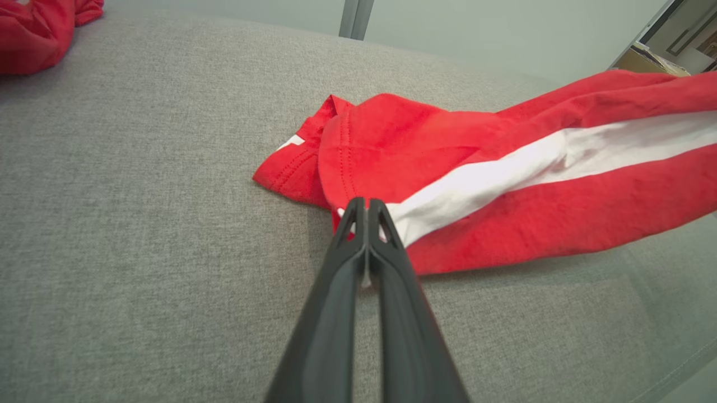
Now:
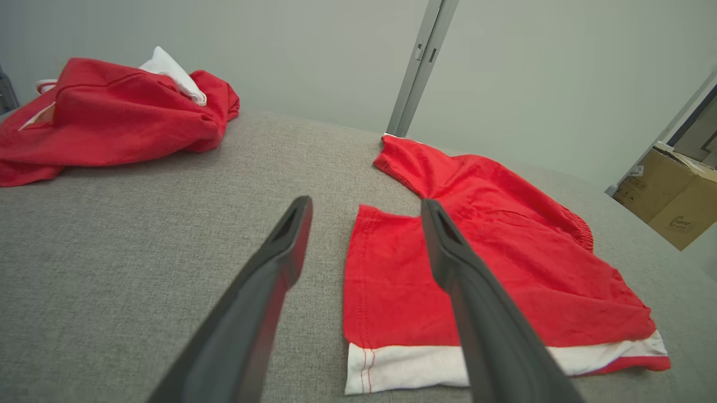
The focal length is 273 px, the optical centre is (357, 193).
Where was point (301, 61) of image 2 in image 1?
out of view
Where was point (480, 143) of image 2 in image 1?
[450, 46]
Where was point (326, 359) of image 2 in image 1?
[223, 375]
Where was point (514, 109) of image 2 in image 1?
[490, 0]
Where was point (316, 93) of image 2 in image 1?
out of view
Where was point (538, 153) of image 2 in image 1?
[513, 56]
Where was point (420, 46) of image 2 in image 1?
out of view
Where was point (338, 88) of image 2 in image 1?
out of view
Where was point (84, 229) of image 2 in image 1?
out of view
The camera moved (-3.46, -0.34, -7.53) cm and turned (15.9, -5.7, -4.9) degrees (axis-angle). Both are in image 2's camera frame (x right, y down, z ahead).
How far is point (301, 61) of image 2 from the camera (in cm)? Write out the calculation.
Same point in image 1: out of view, so can't triangulate
Estimated depth: about 62.5 cm
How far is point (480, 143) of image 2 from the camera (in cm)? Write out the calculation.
Same point in image 1: (450, 46)
Lens distortion: small
Without the rotation = (450, 46) rotated by (-15.9, 5.7, 4.9) degrees = (479, 138)
Disparity in y = 138 - 143 = -5 px, too small to triangulate
Estimated depth: about 82.3 cm
